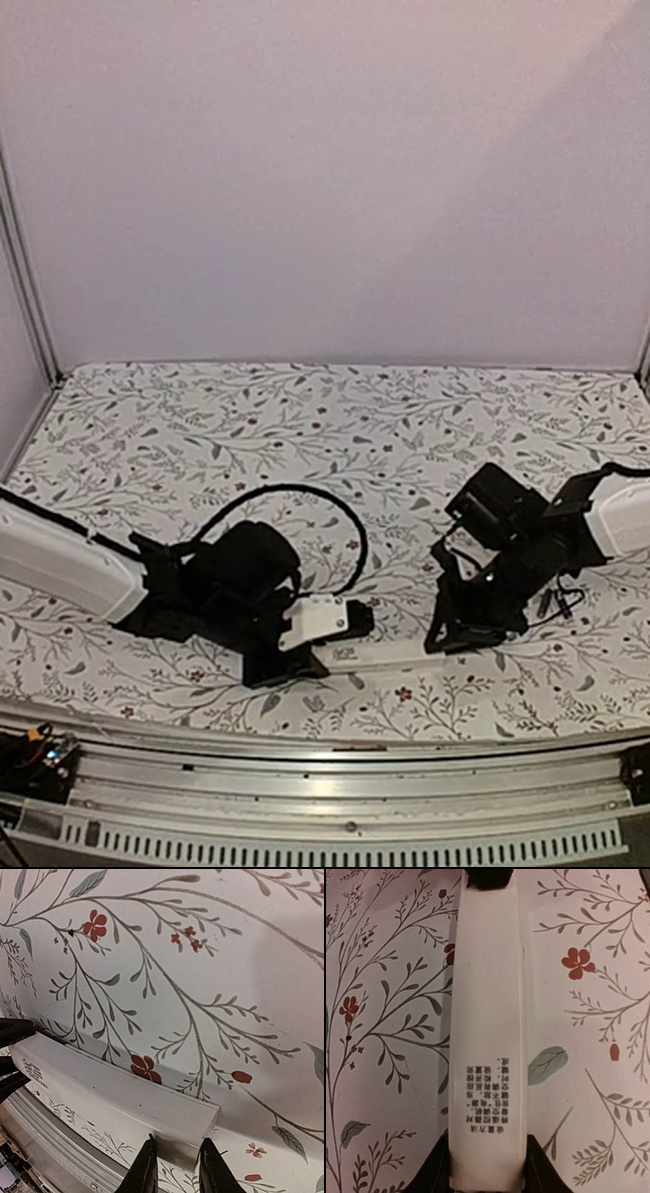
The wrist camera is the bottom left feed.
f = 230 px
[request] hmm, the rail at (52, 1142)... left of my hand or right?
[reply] Left
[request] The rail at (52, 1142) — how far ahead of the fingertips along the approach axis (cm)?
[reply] 10.8 cm
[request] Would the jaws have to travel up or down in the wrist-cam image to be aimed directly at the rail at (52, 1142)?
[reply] Down
